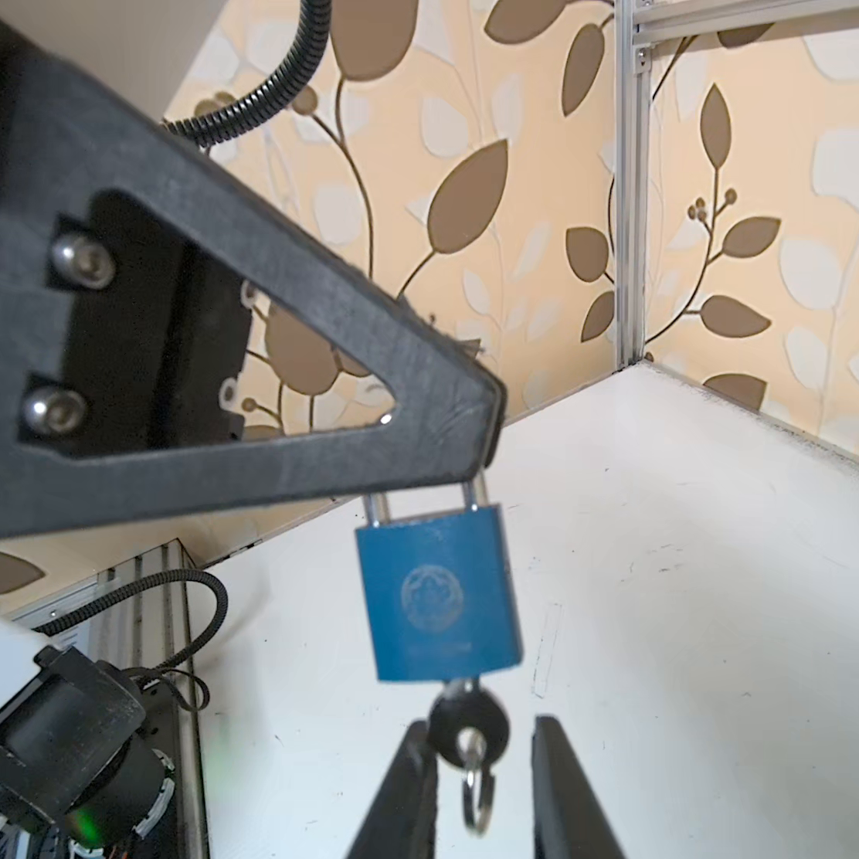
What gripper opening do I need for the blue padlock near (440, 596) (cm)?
Roughly 2.4 cm
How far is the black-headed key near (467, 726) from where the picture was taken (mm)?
Roughly 84 mm
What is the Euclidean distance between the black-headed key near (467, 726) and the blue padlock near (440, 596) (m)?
Roughly 0.020 m
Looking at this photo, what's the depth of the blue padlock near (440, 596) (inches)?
Roughly 3.3 in
